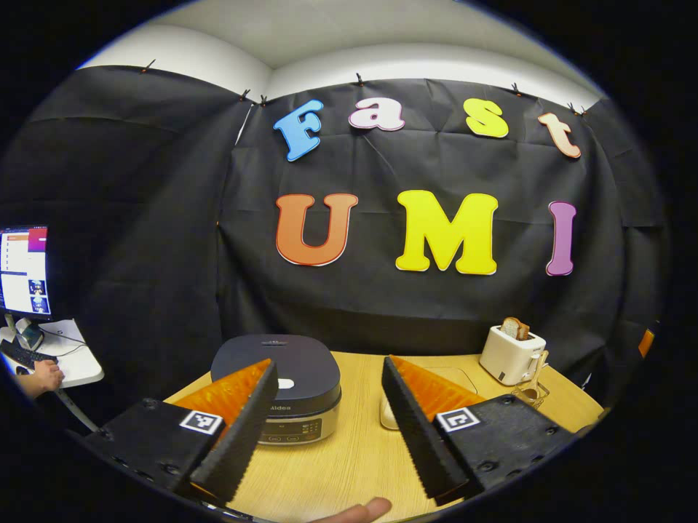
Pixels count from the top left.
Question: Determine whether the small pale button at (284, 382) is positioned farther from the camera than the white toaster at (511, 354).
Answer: no

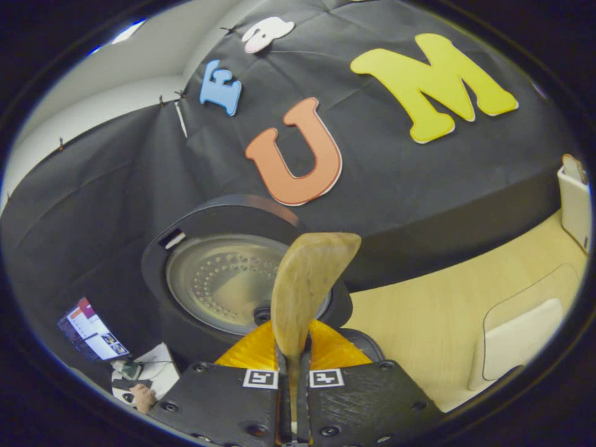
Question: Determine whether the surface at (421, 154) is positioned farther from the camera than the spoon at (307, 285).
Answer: yes

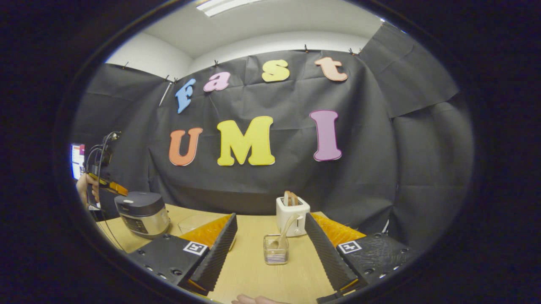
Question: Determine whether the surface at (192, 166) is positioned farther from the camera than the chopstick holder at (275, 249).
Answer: yes

